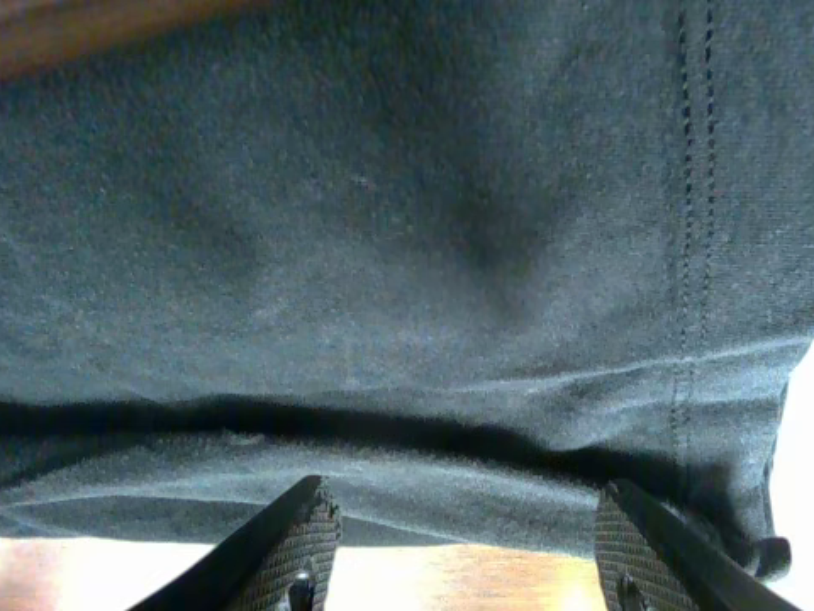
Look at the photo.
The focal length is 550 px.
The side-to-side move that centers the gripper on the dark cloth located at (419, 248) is 0.009 m left.
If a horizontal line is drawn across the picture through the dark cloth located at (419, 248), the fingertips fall below it.
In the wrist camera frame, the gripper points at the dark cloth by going up.
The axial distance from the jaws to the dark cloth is 0.028 m.
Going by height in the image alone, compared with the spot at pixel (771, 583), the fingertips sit higher.
